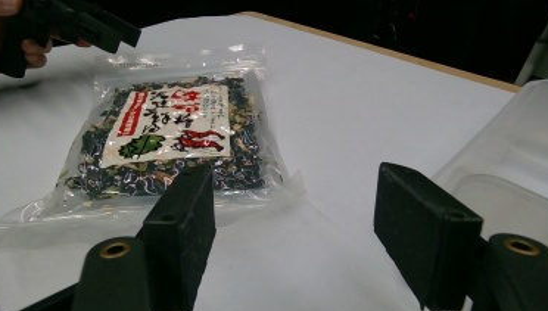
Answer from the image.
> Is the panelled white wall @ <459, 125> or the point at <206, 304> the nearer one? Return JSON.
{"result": null}
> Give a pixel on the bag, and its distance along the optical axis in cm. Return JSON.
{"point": [168, 137], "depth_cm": 26.3}
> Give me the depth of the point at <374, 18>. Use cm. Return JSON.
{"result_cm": 163.5}
